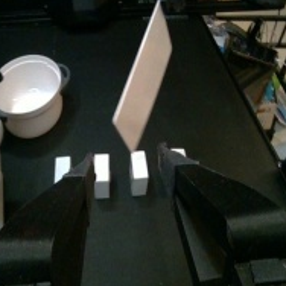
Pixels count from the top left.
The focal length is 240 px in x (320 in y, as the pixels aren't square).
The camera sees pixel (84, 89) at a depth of 46 centimeters.
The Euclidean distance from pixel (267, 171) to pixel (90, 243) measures 29 centimeters.
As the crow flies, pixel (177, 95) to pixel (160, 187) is 16 centimeters.
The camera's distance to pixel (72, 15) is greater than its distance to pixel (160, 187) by 16 centimeters.
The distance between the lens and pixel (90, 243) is 32 centimeters.
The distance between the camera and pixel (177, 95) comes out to 47 centimeters.
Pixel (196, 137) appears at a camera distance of 42 centimeters.
